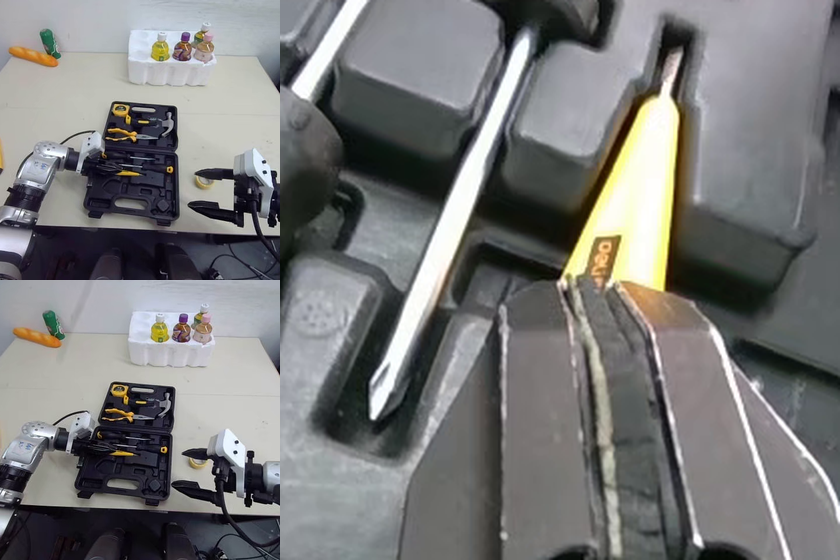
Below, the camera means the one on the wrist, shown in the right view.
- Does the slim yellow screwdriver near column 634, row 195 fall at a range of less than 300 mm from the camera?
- Yes
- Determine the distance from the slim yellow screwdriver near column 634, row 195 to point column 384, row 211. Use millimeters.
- About 39 mm
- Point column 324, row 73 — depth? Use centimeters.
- About 12.2 cm
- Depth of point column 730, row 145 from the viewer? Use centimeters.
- About 12.8 cm
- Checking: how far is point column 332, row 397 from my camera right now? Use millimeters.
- About 95 mm
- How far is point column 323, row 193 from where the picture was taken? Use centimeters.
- About 11.2 cm
